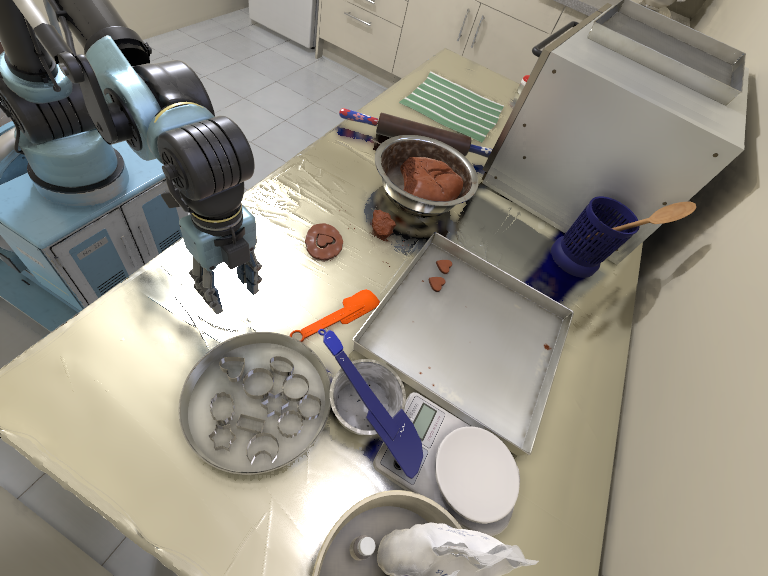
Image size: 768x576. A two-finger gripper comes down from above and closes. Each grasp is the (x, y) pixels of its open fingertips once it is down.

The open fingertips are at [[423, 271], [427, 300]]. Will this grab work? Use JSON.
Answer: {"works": false, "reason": "slips"}

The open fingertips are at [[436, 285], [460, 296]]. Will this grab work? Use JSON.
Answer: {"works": false, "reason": "finger_hits_object"}

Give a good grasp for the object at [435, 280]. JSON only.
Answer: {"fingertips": [[422, 278], [446, 291]]}

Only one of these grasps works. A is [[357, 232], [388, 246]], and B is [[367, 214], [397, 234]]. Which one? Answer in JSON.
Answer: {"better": "B", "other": "misses"}

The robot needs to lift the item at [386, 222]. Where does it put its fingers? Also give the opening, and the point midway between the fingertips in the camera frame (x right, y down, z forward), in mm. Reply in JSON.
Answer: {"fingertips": [[367, 220], [396, 234]], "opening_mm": 77, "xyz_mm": [-6, -142, 916]}

